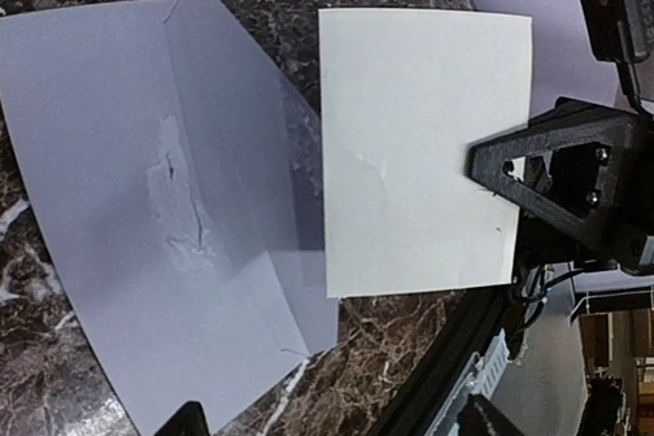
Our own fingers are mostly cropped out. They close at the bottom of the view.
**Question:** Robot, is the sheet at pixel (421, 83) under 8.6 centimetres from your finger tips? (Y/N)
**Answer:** N.

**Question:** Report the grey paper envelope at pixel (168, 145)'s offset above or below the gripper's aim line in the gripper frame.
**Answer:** Up by 2.0 centimetres.

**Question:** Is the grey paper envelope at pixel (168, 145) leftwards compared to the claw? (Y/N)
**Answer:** Y.

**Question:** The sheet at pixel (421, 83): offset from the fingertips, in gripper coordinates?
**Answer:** Right by 3.5 centimetres / up by 5.4 centimetres / forward by 11.2 centimetres.

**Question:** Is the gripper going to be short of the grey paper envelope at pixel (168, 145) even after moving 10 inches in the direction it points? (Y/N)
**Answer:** N.

